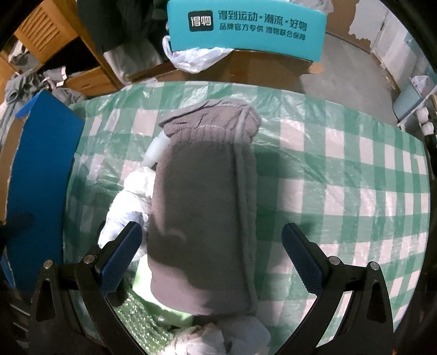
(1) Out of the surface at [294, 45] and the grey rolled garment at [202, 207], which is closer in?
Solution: The grey rolled garment at [202, 207] is in front.
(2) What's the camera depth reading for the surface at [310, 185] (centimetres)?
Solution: Roughly 16.5cm from the viewpoint.
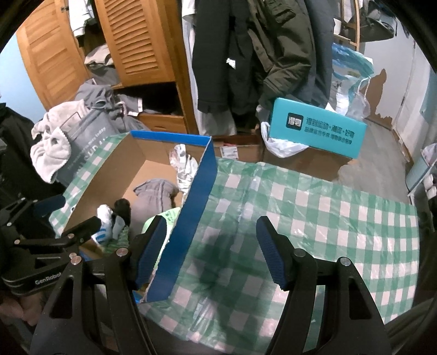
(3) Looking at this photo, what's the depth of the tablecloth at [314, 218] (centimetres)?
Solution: Estimated at 30.5cm.
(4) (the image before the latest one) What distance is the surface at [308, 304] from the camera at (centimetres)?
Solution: Close to 13.1cm.
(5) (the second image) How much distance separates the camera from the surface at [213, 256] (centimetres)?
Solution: 28.0cm from the camera.
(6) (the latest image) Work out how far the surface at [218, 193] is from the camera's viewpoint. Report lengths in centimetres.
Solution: I'd estimate 37.4cm.
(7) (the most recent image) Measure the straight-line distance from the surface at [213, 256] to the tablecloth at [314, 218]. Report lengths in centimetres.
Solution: Estimated: 22.4cm.
